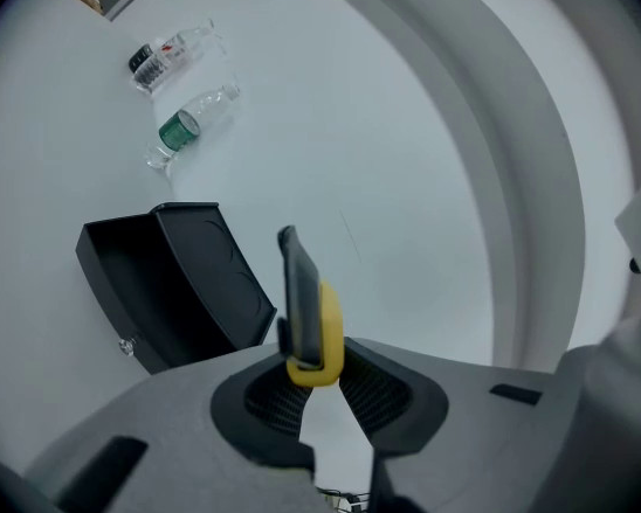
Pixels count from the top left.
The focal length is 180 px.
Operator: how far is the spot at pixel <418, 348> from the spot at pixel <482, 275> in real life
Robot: It comes to 0.222 m.
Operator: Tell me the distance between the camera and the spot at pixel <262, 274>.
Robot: Roughly 0.328 m.
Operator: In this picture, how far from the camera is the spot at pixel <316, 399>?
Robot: Close to 0.397 m.
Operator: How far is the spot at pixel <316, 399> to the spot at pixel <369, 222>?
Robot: roughly 0.461 m
